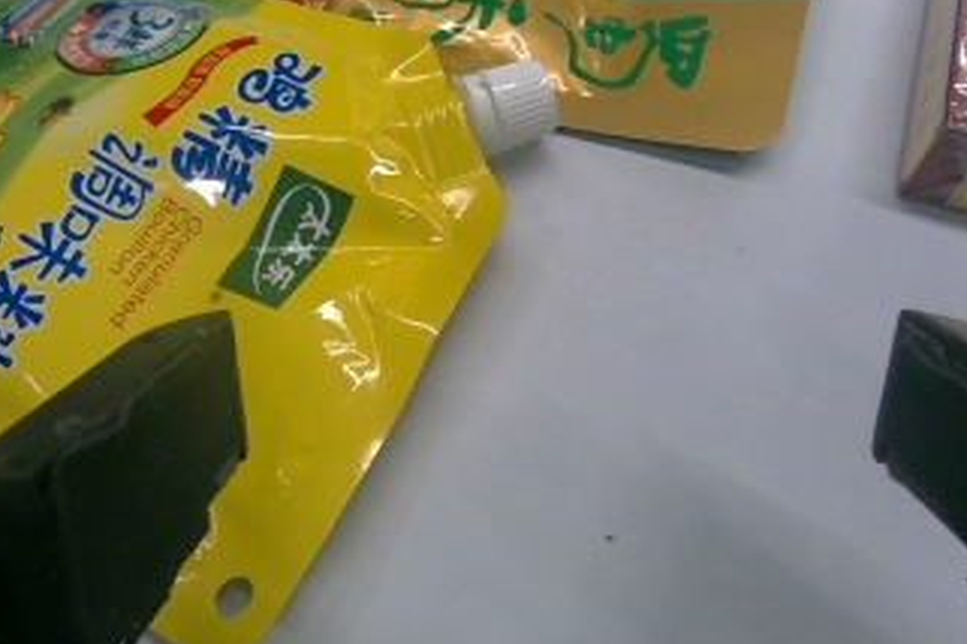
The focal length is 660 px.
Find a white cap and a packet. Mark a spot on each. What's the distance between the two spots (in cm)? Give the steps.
White cap: pixel (510, 97), depth ≈ 16.2 cm
Packet: pixel (167, 148), depth ≈ 15.7 cm
Gap in the image plane ≈ 8.4 cm
Depth gap = 16.2 − 15.7 = 0.5 cm
Distance = √(gap in the image plane² + depth gap²) = √(8.4² + 0.5²) = 8.4 cm
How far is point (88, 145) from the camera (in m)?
0.16
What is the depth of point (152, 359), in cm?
7.4
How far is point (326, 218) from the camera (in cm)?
15.0
